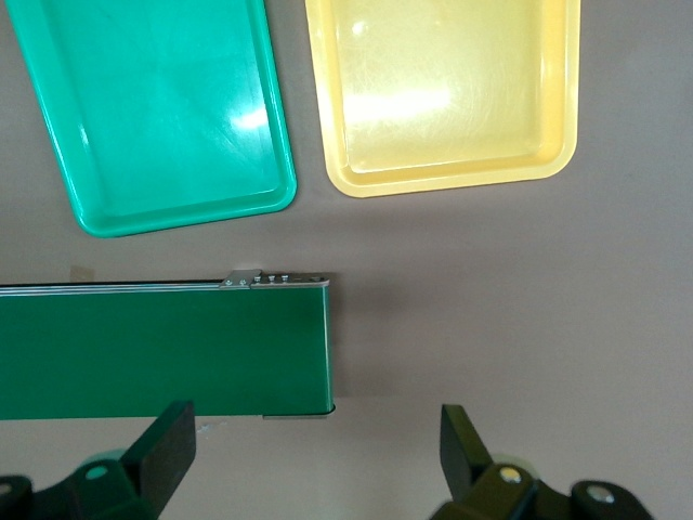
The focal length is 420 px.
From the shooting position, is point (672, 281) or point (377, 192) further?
point (672, 281)

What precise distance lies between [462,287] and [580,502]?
422mm

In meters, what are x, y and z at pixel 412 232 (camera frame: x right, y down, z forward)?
(0.073, -0.034, 0.491)

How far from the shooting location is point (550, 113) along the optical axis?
0.447 m

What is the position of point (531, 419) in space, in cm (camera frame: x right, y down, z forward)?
(24.1, 20.9, 55.1)

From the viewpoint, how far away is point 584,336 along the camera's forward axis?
52.1 centimetres

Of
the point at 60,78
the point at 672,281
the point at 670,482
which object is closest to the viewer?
the point at 60,78

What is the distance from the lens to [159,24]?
43.8cm

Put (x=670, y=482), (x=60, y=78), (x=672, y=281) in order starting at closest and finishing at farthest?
(x=60, y=78), (x=672, y=281), (x=670, y=482)

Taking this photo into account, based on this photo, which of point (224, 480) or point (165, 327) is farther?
point (224, 480)

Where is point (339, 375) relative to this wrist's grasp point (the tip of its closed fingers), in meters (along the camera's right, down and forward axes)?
(-0.002, 0.086, 0.374)

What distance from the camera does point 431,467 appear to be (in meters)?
0.572

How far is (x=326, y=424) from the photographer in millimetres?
556

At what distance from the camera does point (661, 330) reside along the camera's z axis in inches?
20.41

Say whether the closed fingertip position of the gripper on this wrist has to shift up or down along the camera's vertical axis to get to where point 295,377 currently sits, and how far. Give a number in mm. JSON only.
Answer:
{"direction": "down", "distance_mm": 69}

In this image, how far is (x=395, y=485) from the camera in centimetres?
58.0

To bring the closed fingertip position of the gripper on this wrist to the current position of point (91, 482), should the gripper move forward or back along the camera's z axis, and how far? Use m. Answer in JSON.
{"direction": "back", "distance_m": 0.062}

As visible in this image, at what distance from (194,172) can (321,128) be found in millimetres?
153

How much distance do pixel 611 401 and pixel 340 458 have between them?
36.6cm

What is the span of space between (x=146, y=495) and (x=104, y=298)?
15.22 inches

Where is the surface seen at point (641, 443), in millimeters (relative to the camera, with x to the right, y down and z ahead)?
(393, 245, 559)

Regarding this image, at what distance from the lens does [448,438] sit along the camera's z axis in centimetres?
13.6

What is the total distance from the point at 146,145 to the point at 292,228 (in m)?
0.188

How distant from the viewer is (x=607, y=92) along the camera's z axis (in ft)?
1.479

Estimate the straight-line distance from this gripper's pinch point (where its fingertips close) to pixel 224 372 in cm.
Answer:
32.9

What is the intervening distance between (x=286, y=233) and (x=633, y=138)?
0.406m

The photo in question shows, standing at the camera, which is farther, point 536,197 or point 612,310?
point 612,310
